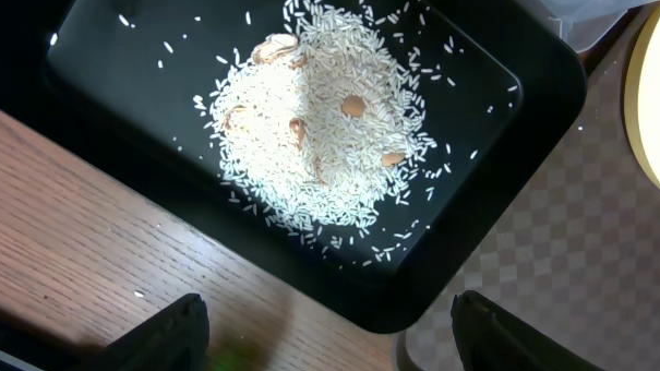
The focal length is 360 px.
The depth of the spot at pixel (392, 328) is twenty centimetres.
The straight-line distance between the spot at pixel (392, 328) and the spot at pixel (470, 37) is eighteen centimetres.
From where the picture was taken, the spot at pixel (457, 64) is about twenty-one centimetres away.
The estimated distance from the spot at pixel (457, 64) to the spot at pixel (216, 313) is twenty-two centimetres.
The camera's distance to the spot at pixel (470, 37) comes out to twenty-one centimetres.
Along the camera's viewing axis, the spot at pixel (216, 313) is twenty-four centimetres out.
